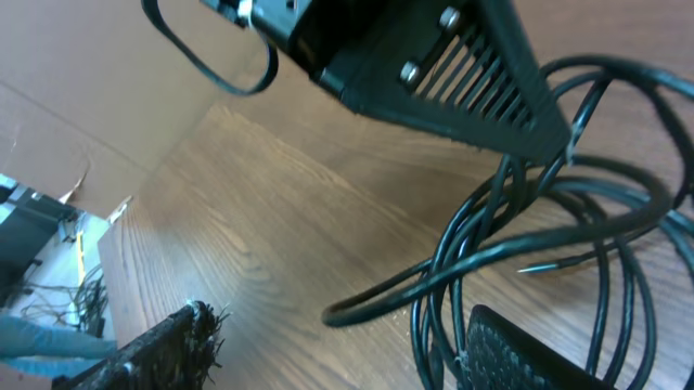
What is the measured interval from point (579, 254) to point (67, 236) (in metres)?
4.522

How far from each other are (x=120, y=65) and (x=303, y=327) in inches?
26.57

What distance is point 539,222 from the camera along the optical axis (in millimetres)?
317

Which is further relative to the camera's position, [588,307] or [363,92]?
[588,307]

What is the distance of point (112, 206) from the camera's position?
0.811 metres

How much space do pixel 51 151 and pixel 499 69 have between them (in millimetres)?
873

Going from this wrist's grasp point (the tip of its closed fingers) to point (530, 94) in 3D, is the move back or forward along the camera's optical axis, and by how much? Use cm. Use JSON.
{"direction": "forward", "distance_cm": 2.6}

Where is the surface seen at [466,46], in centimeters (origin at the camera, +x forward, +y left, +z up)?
(12.4, -4.4, 5.2)

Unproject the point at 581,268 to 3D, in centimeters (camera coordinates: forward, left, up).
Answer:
(28.2, -19.3, -6.1)

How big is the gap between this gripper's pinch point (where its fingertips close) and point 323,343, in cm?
30.3

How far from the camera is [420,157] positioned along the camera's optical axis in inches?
16.84

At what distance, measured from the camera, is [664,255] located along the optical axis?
259 millimetres

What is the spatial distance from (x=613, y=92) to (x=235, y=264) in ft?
1.622

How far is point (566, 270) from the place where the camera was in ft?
0.942

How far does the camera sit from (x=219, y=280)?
1.673 feet

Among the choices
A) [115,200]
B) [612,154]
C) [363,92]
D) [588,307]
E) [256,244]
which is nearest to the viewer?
[363,92]

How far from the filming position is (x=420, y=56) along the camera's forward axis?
0.378 ft

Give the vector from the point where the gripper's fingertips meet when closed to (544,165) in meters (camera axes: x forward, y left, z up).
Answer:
(0.034, -0.074, 0.045)

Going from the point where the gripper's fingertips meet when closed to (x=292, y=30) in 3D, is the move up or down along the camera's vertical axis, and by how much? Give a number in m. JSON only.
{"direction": "up", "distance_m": 0.078}

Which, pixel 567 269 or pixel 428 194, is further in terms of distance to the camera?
pixel 428 194

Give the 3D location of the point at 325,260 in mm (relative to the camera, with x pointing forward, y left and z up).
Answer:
(425, 22, -81)

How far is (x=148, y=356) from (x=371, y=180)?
39.6 cm

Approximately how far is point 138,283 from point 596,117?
0.716m

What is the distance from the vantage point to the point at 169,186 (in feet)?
2.455

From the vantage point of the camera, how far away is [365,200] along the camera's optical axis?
1.437 feet

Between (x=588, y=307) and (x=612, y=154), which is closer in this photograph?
(x=588, y=307)

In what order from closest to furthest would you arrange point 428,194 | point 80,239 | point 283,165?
point 428,194 → point 283,165 → point 80,239
